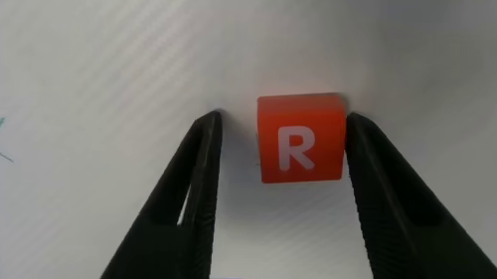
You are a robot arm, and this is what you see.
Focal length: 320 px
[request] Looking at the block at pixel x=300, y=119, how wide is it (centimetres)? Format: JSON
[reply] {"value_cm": 2.9}
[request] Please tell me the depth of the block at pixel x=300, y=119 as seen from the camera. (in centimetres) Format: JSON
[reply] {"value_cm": 10.6}
